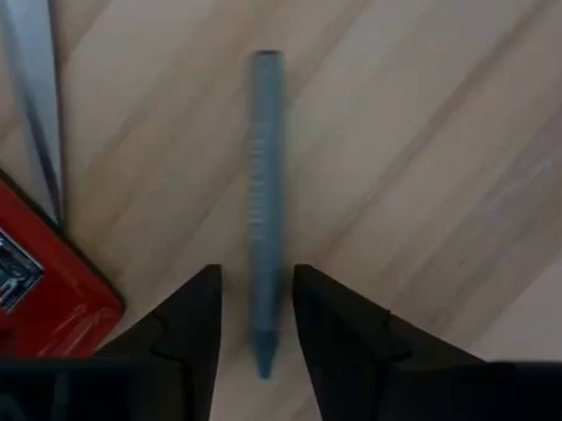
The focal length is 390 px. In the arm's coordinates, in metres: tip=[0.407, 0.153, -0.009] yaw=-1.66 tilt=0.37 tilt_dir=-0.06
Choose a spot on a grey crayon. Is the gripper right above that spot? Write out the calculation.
Grey crayon: at (263, 180)
Where the gripper would land: (265, 287)
Gap right in the image ~ -0.001 m
Gap up in the image ~ 0.029 m
Image right, in the arm's axes = (cos(yaw), sin(yaw)) = (cos(-1.66), sin(-1.66)) = (-0.089, -0.996)
Image up, in the arm's axes = (-sin(yaw), cos(yaw)) = (0.996, -0.089)
Move = gap right * image right + gap up * image up = -0.001 * (-0.089, -0.996) + 0.029 * (0.996, -0.089) = (0.029, -0.002) m
New position = tip + move = (0.407, 0.153) + (0.029, -0.002) = (0.436, 0.151) m
Length of the move = sqrt(0.029**2 + (-0.002)**2) = 0.029 m
Lined up (within 0.02 m)? 0.029 >= 0.02, so no
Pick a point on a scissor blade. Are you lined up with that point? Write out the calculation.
Scissor blade: at (36, 96)
Where the gripper would land: (265, 287)
Gap right in the image ~ -0.061 m
Gap up in the image ~ 0.052 m
Image right, in the arm's axes = (cos(yaw), sin(yaw)) = (cos(-1.66), sin(-1.66)) = (-0.089, -0.996)
Image up, in the arm's axes = (-sin(yaw), cos(yaw)) = (0.996, -0.089)
Move = gap right * image right + gap up * image up = -0.061 * (-0.089, -0.996) + 0.052 * (0.996, -0.089) = (0.057, 0.056) m
New position = tip + move = (0.407, 0.153) + (0.057, 0.056) = (0.464, 0.209) m
Length of the move = sqrt(0.057**2 + 0.056**2) = 0.080 m
Lined up (within 0.02 m)? 0.080 >= 0.02, so no
